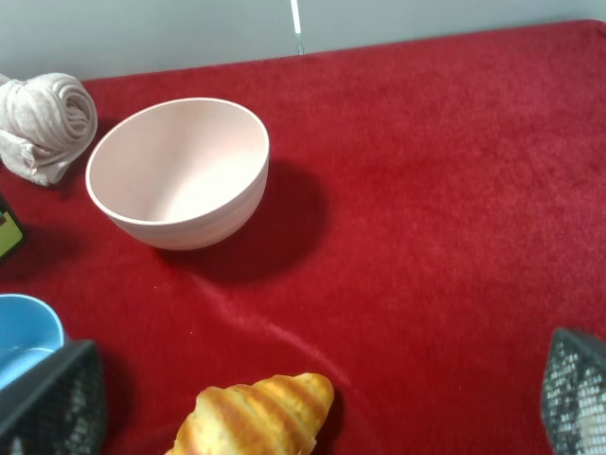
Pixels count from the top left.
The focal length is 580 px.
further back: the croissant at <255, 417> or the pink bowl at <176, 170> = pink bowl
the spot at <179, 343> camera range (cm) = 43.7
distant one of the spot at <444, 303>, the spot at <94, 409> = spot at <444, 303>
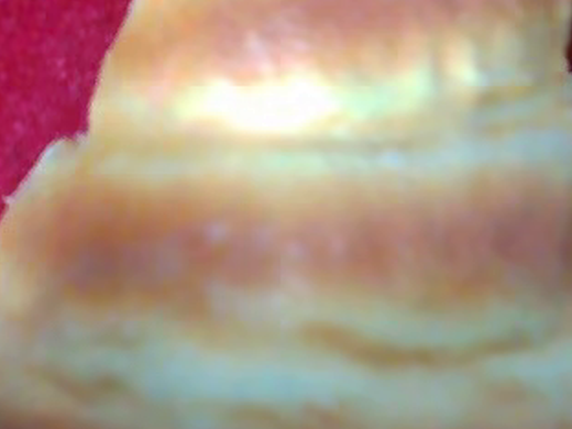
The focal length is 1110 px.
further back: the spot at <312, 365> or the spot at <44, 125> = spot at <44, 125>
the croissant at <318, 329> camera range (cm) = 9.6
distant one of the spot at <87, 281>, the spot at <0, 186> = spot at <0, 186>
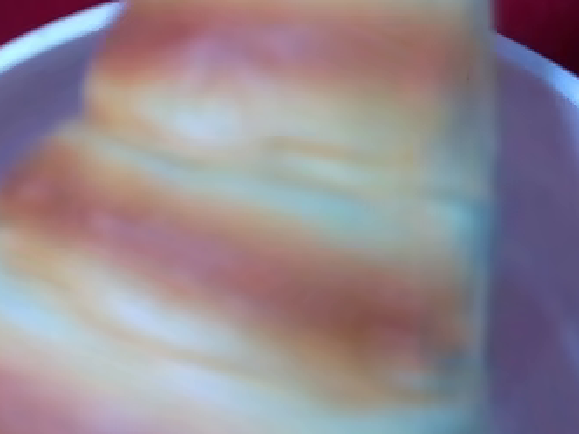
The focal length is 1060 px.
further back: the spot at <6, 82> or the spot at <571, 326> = spot at <571, 326>
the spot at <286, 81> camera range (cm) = 11.5
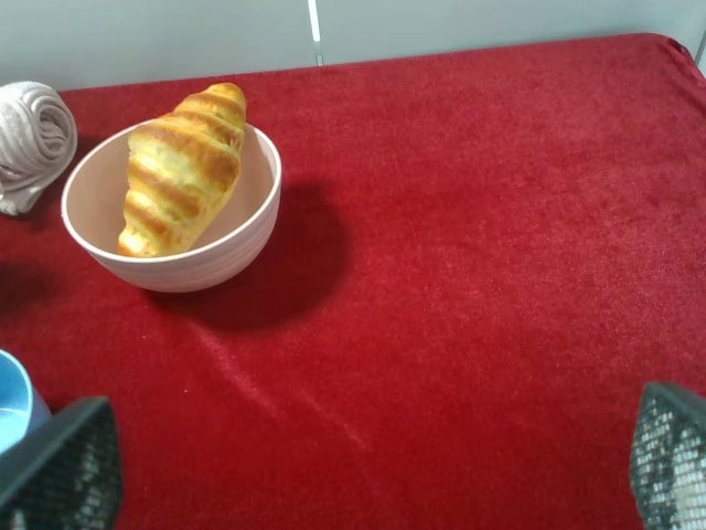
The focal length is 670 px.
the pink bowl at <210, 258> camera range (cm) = 43.0
